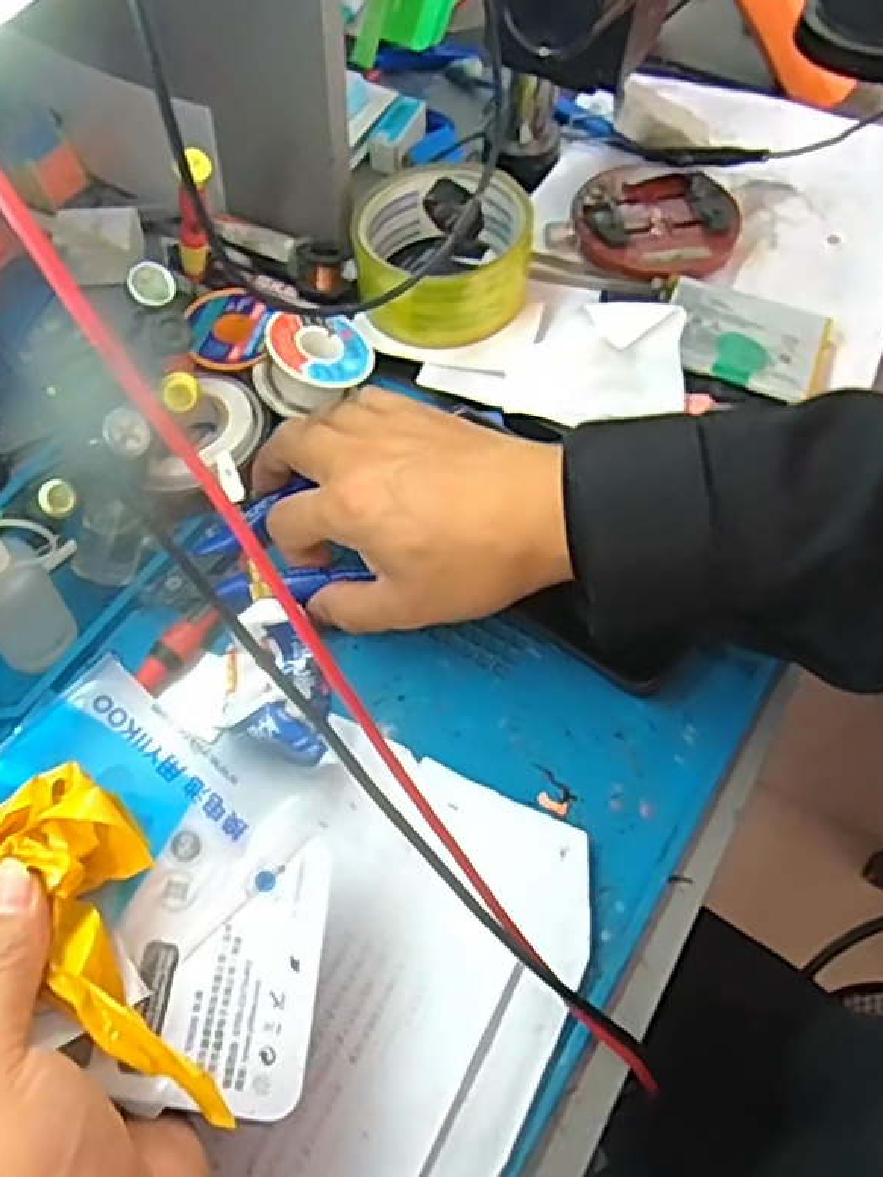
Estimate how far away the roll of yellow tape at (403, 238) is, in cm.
47.0
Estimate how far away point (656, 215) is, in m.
0.48
